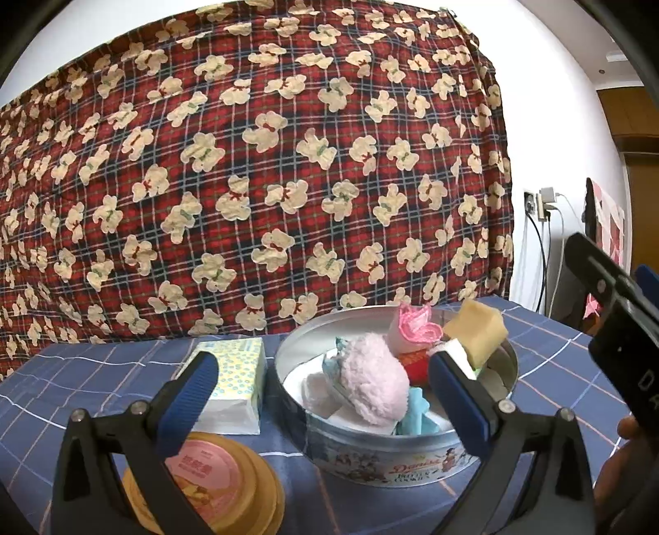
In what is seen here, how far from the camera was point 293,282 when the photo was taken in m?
0.455

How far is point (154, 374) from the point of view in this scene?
0.986 feet

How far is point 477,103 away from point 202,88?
25.82 inches

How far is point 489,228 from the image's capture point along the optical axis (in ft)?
1.750

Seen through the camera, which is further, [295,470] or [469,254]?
[469,254]

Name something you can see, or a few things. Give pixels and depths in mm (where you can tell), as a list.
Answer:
- fluffy pink puff (371,383): 170 mm
- worktop (103,371)
- yellow sponge (478,333): 226 mm
- tissue pack (237,383): 217 mm
- round yellow container (214,490)
- light blue cloth (416,416): 182 mm

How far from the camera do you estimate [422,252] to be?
0.500 m

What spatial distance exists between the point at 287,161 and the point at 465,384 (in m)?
0.414

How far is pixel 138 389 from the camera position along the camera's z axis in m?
0.259

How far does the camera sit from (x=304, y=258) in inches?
17.47

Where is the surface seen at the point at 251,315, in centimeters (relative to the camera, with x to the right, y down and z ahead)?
(-13.1, 6.2, 44.9)

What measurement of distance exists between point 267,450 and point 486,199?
67.9 cm

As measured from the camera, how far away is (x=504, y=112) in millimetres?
496

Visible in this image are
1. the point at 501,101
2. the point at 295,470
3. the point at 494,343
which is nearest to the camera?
the point at 295,470

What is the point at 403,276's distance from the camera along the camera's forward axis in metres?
0.505

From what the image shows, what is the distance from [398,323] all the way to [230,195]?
322 mm

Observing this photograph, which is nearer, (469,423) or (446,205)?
(469,423)

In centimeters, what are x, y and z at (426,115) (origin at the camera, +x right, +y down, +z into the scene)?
(23.4, -37.3, 43.8)
